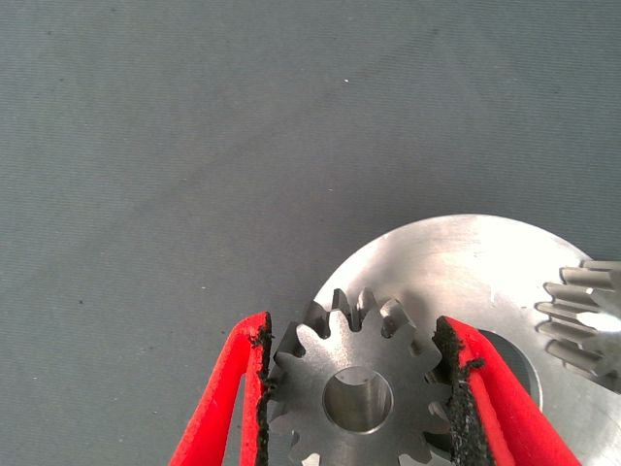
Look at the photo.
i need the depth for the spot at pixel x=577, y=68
The camera is 14.9 cm from the spot at pixel x=577, y=68.
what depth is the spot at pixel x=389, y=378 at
About 8.1 cm from the camera.
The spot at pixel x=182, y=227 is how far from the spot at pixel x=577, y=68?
The distance is about 17.1 cm.
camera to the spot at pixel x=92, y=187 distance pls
The camera is 15.9 cm from the spot at pixel x=92, y=187.
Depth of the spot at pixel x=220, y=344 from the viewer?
15.2 cm from the camera.
